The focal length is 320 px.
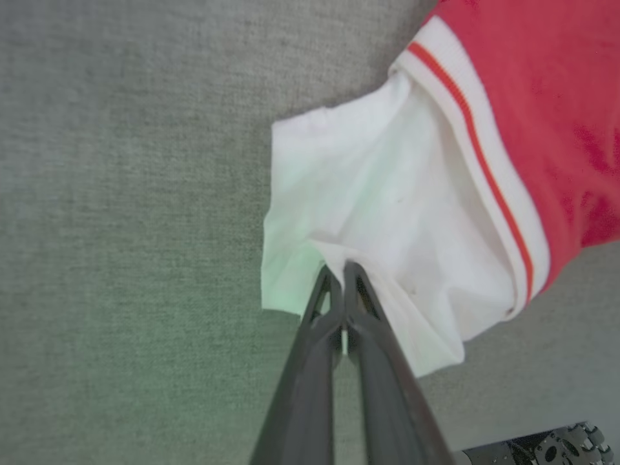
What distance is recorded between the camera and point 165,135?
9.5 cm

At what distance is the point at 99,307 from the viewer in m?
0.10

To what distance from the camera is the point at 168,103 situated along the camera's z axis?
9.4cm

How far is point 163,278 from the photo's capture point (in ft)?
0.34

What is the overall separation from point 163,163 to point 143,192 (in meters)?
0.01

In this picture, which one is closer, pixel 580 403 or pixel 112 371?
pixel 112 371

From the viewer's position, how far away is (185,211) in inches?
3.95

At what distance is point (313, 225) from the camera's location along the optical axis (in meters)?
0.10

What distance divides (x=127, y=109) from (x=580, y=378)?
0.24m

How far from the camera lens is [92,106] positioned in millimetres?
92

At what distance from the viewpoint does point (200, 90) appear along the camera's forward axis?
0.310 ft

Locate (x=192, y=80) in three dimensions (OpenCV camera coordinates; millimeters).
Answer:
(-34, -44, 94)

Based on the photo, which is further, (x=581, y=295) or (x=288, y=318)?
(x=581, y=295)

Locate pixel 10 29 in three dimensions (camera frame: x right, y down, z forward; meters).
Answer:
(-0.080, -0.054, 0.085)

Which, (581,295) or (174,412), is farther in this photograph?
(581,295)

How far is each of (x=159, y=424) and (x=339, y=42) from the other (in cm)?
14.2
